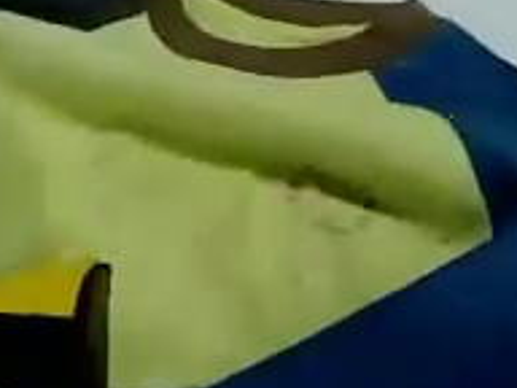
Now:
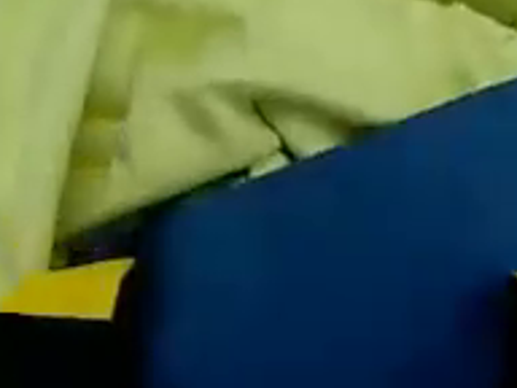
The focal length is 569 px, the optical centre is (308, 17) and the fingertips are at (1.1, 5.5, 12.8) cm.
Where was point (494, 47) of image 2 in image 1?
[346, 241]
